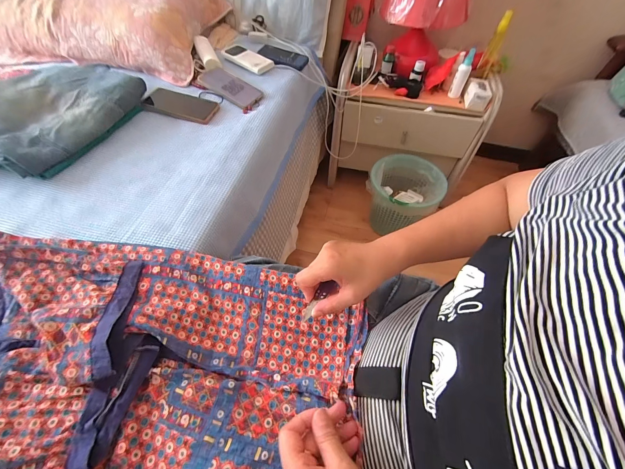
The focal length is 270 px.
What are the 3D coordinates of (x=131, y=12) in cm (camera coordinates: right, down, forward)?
(-45.8, -56.2, 68.5)

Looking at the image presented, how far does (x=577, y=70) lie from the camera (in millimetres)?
1012

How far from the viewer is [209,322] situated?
38.3cm

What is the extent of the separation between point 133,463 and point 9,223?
1.413 ft

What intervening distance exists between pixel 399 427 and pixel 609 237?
24.2cm

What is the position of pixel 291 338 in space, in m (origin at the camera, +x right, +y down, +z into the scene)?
(-0.029, 0.143, 0.373)

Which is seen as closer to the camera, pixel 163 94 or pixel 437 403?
pixel 437 403

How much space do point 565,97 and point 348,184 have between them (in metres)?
0.857

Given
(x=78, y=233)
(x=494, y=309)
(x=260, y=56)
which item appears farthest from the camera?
(x=260, y=56)

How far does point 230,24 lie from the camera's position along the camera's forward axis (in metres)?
0.886

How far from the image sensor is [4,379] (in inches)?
12.19

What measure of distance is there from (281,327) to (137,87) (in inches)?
24.97

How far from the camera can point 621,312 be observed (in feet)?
0.530

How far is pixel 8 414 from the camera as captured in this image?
0.298m

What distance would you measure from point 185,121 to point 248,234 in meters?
0.300

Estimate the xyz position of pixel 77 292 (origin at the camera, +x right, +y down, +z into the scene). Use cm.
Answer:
(-32.3, 8.0, 37.2)

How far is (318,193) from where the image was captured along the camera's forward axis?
117.2 centimetres

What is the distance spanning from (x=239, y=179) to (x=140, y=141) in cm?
23.6

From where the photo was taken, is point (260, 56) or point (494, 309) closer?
point (494, 309)

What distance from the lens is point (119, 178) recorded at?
51.3 centimetres

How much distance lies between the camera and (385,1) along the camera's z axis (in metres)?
0.852

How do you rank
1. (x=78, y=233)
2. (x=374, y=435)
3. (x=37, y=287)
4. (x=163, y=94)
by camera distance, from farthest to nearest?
(x=163, y=94)
(x=78, y=233)
(x=37, y=287)
(x=374, y=435)

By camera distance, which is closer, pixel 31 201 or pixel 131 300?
pixel 131 300
